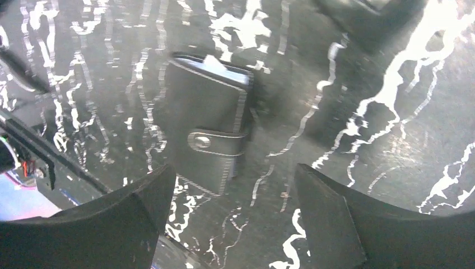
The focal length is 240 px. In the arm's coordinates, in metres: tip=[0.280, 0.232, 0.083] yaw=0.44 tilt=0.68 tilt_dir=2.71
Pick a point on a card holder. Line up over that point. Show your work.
Card holder: at (208, 120)
Where the gripper would land: (267, 137)
Offset right in the image ≈ -0.036 m
Offset up in the image ≈ 0.018 m
Image right, in the arm's axes = (cos(yaw), sin(yaw)) = (cos(0.44), sin(0.44)) = (0.905, 0.426)
Image up, in the arm's axes = (-sin(yaw), cos(yaw)) = (-0.426, 0.905)
Move = offset right × image right + offset up × image up = -0.036 × (0.905, 0.426) + 0.018 × (-0.426, 0.905) = (-0.040, 0.001) m
New position = tip + move = (0.280, 0.232) + (-0.040, 0.001) = (0.240, 0.233) m
Distance to move = √((-0.040)² + 0.001²) = 0.040 m
Lined up before the move (within 0.02 m)? 0.040 ≥ 0.02, so no
